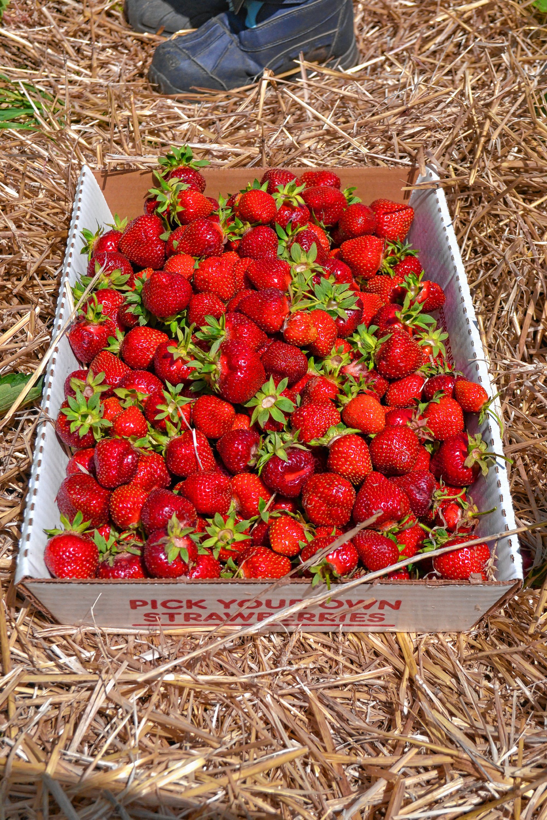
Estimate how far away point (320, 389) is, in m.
0.71
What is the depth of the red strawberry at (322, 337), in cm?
71.8
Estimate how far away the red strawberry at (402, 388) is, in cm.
73.6
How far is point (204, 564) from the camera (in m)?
0.66
